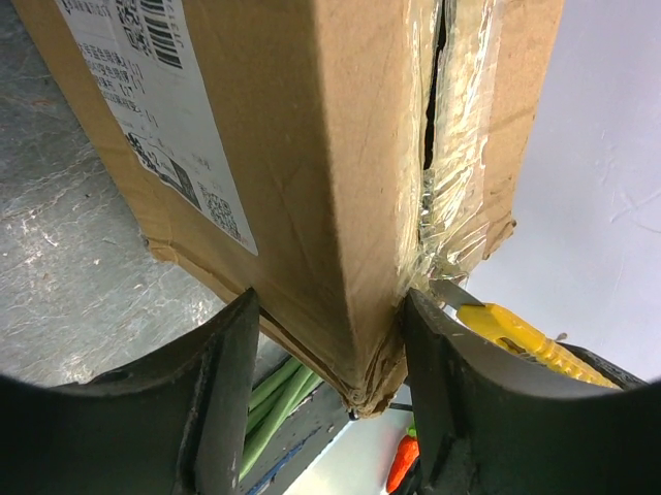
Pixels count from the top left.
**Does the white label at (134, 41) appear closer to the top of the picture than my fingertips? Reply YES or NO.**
YES.

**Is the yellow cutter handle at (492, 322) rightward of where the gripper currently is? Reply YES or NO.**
YES

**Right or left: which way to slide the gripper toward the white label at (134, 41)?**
To grasp the white label at (134, 41), the jaws have to slide left.

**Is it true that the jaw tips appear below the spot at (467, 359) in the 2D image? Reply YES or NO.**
NO.

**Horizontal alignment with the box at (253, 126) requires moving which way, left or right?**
In the photo, the box at (253, 126) is found to the left of the gripper.

